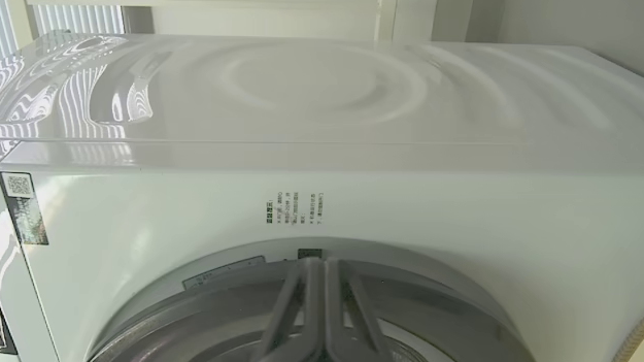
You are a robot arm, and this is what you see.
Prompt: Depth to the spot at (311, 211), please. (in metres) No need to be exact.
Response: I'd estimate 0.42 m.

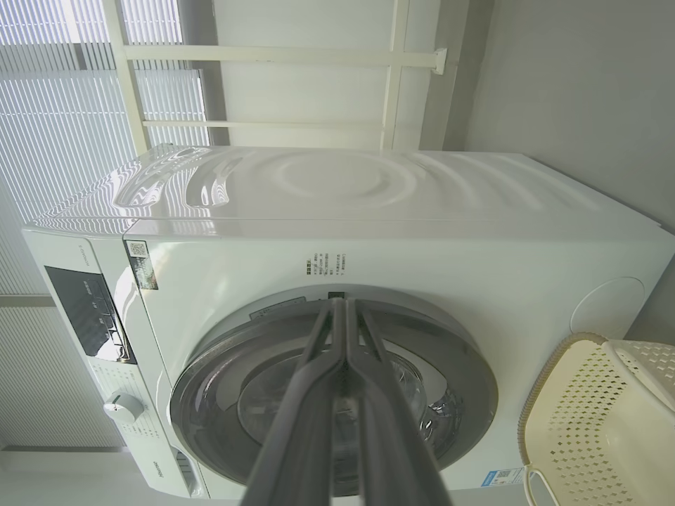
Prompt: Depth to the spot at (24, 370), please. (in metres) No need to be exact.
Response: I'd estimate 1.65 m.

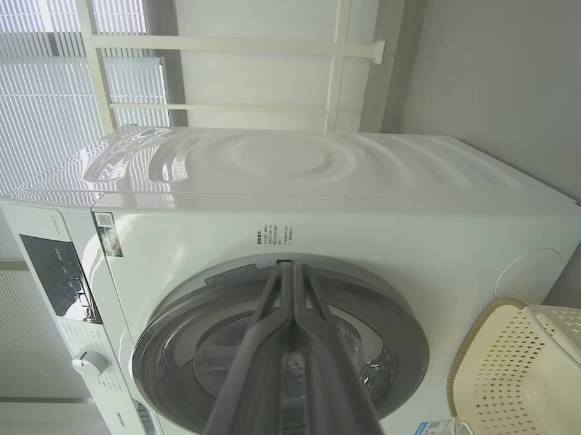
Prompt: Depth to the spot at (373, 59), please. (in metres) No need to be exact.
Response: I'd estimate 1.25 m.

